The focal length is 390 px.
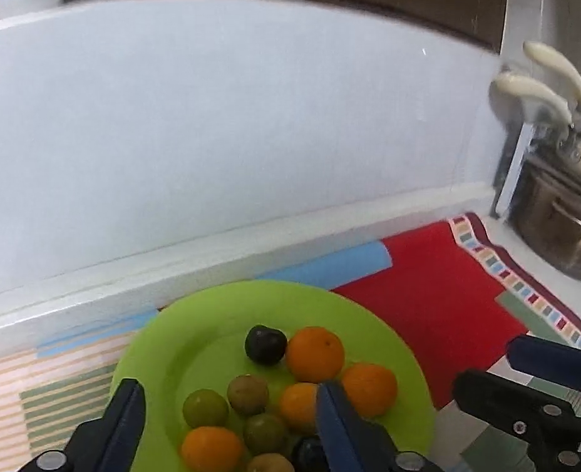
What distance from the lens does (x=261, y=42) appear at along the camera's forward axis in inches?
9.79

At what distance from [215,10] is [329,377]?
0.840 feet

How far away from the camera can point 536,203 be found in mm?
484

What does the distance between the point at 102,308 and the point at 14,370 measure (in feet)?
0.28

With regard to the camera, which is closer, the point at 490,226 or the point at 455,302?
the point at 455,302

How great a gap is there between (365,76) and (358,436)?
30.3cm

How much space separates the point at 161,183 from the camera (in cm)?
26.1

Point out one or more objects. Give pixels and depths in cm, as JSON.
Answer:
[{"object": "green plate", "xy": [407, 388], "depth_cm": 25.3}]

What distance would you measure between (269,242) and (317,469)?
0.645 feet

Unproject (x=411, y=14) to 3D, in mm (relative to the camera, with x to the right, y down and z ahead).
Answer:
(151, -266, 389)

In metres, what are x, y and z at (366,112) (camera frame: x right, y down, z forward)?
(0.072, -0.114, 0.338)

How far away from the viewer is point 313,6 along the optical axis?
25.6cm

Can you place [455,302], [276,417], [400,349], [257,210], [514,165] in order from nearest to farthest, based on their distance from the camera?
1. [276,417]
2. [400,349]
3. [257,210]
4. [455,302]
5. [514,165]

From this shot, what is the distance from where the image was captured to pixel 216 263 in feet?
1.01

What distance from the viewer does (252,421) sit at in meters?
0.21

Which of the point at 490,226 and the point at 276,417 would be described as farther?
the point at 490,226

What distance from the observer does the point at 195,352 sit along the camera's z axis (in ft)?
0.88

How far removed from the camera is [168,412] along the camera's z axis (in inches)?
8.66
